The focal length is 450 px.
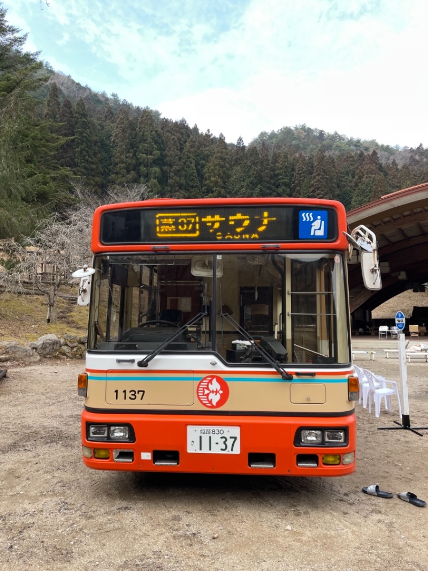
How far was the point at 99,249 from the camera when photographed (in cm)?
378

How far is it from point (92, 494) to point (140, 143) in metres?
49.0

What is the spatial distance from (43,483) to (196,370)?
2.01m

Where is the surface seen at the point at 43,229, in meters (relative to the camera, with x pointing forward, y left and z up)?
(21.34, 8.18, 2.68)

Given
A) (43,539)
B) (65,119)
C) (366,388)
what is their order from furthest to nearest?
(65,119), (366,388), (43,539)

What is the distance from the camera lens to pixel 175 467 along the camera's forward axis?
3496mm

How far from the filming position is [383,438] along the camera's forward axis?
20.0ft

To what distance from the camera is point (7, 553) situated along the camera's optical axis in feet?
9.50

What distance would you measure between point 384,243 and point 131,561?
24228mm

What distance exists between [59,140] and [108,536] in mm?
29895

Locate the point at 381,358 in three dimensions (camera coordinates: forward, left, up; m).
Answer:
(17.27, -6.47, -2.81)

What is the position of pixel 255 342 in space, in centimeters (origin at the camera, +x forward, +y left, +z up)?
(353, -33, -45)

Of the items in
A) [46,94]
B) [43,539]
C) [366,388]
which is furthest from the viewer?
[46,94]

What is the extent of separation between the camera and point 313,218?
370 cm

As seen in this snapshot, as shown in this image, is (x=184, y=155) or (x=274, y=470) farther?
(x=184, y=155)

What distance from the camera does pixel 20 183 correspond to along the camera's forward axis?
64.3 feet

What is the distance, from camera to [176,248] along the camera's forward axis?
3.72 meters

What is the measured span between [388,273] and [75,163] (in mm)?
31899

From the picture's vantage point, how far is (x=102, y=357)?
11.8ft

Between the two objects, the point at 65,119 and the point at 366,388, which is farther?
the point at 65,119

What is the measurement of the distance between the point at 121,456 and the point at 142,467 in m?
0.20

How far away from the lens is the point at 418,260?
27.2m
